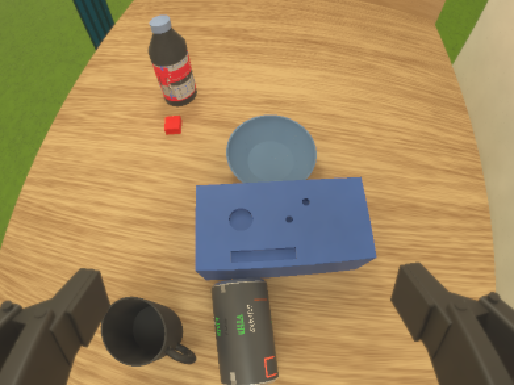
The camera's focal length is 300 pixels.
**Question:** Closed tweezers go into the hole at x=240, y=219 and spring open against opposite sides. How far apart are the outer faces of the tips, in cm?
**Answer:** 2.6

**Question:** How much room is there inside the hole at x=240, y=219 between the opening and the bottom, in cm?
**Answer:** 0.7

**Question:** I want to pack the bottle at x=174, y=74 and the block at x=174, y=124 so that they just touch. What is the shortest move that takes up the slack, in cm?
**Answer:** 3.2

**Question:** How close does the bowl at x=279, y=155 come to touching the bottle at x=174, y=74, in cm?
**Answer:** 11.8

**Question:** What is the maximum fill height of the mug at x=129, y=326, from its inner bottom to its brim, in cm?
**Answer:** 8.2

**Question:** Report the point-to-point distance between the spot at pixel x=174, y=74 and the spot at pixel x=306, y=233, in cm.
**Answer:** 30.5

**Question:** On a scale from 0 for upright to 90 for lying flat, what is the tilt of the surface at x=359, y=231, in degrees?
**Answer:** 90

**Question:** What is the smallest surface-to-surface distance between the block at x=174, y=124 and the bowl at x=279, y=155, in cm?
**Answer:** 9.1

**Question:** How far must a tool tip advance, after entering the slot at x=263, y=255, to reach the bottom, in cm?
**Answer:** 0.6

